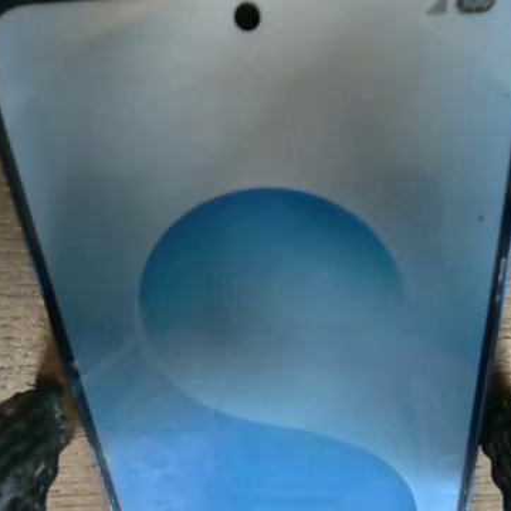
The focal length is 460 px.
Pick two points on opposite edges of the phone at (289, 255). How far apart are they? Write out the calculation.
Actual size: about 7.9 cm
Edges: (31, 255), (508, 255)
Apparent size = 508 - 31 = 477 px
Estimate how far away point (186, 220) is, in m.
0.072
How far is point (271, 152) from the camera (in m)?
0.068
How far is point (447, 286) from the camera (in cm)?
7.7
